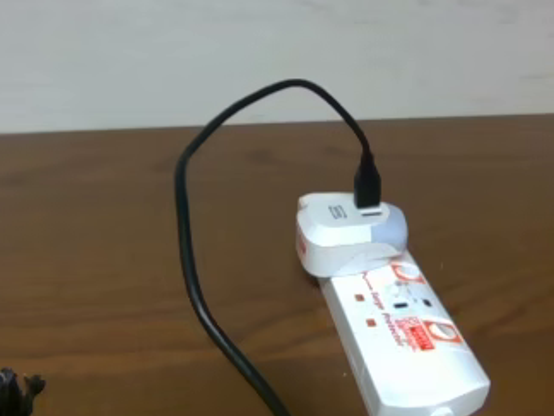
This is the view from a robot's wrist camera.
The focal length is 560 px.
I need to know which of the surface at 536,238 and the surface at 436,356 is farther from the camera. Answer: surface at 536,238
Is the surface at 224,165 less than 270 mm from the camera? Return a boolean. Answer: False
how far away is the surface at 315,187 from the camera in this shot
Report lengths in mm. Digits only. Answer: 509
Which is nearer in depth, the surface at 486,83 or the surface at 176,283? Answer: surface at 176,283
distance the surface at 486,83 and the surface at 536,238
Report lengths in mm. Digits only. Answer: 277
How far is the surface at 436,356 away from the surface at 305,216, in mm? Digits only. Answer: 119
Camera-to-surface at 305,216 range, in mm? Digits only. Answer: 358
